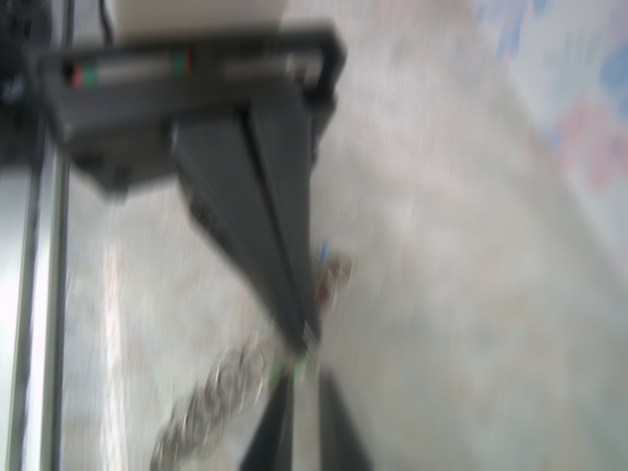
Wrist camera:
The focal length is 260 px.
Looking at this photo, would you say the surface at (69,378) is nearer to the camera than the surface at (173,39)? No.
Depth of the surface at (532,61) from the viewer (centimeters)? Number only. 51.7
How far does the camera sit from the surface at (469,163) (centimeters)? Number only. 41.0
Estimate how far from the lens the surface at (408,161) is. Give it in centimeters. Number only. 37.5
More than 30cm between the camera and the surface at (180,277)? No.
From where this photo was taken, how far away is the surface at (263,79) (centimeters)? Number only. 8.6
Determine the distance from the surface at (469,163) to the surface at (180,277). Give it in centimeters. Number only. 42.0
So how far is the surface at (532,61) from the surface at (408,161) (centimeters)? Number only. 38.1
